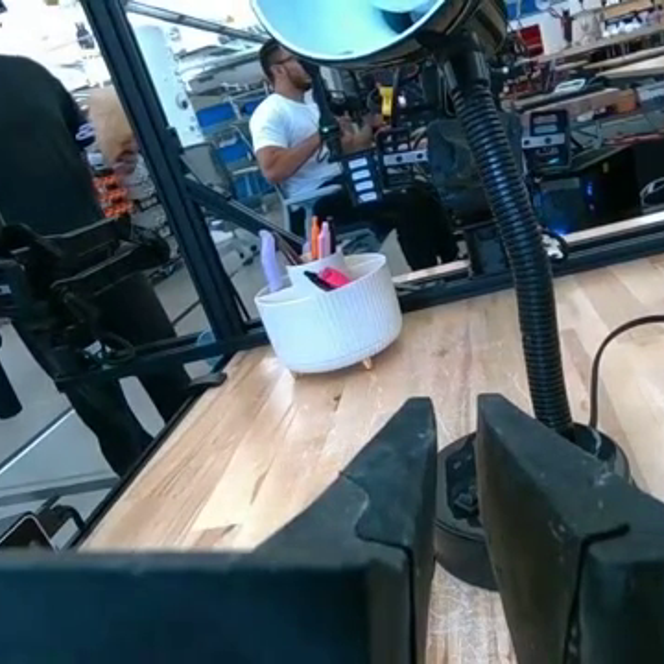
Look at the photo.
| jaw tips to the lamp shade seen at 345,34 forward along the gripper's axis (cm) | 21.6 |
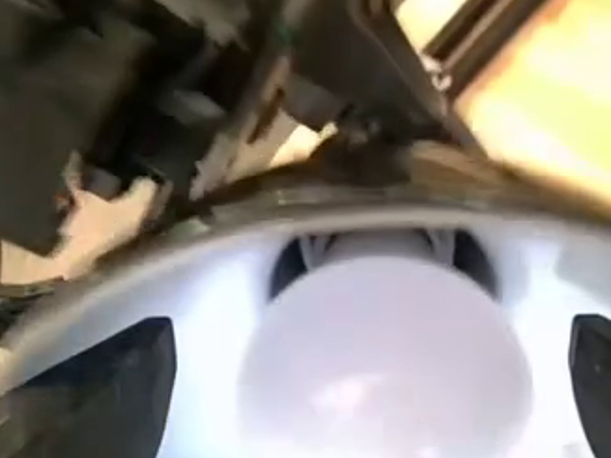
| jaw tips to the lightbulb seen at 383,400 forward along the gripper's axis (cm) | 1.2 |
